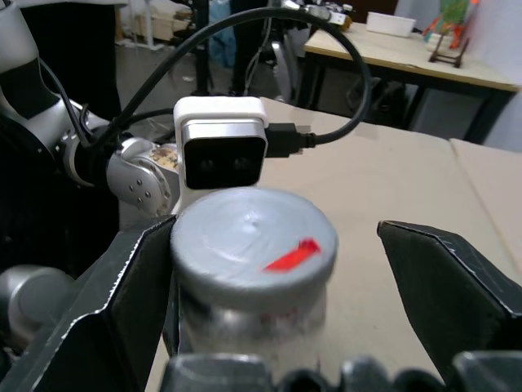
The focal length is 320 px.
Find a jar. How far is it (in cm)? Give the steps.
Location: (254, 249)
Opposite edges: (175, 268), (325, 292)
Apparent size = √((325 - 175)² + (292 - 268)²) = 152 px
Real size ≈ 3.8 cm
Distance from the camera = focal length × real size / apparent size = 320 × 3.8 / 152 = 8.0 cm
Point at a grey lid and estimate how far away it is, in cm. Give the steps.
Location: (236, 230)
Opposite edges: (170, 240), (334, 258)
Apparent size = √((334 - 170)² + (258 - 240)²) = 165 px
Real size ≈ 4.2 cm
Distance from the camera = focal length × real size / apparent size = 320 × 4.2 / 165 = 8.1 cm
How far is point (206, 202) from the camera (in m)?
0.10
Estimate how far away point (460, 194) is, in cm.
46.7
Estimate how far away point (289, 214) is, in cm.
9.4
